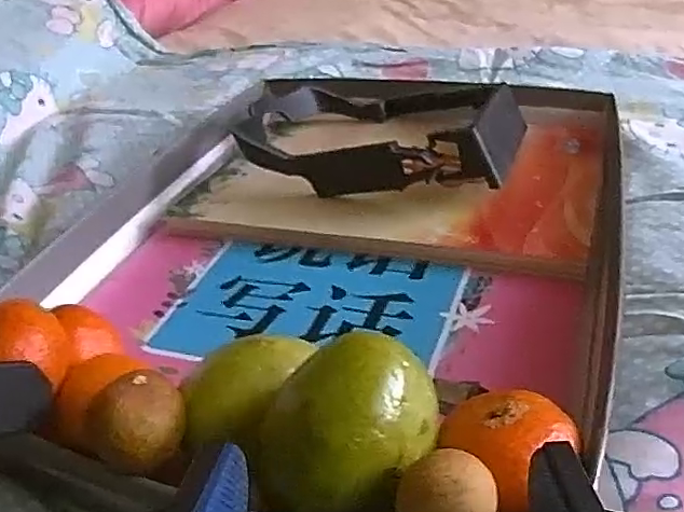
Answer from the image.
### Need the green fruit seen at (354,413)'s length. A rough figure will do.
about 5 cm

